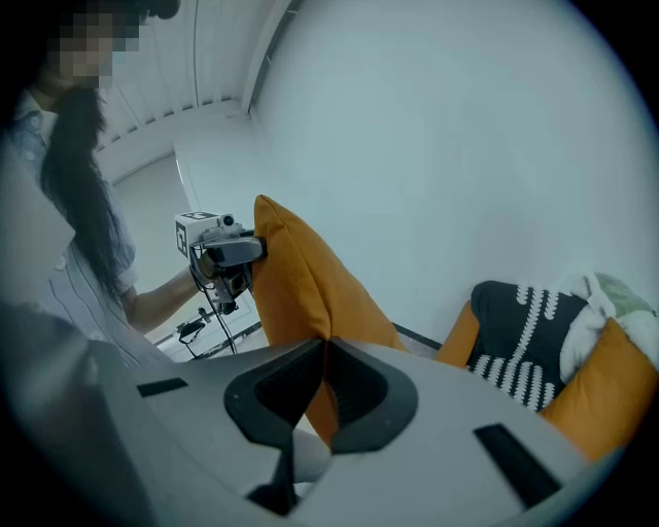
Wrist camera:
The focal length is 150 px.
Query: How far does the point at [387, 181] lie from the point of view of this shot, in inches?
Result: 28.8 in
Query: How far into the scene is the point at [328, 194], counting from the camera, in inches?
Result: 44.6 in
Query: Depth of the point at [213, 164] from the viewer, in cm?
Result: 139.9 cm
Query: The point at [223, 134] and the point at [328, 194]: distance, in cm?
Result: 168.1 cm
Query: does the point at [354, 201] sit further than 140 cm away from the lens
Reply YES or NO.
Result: NO
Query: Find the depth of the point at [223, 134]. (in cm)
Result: 136.4 cm
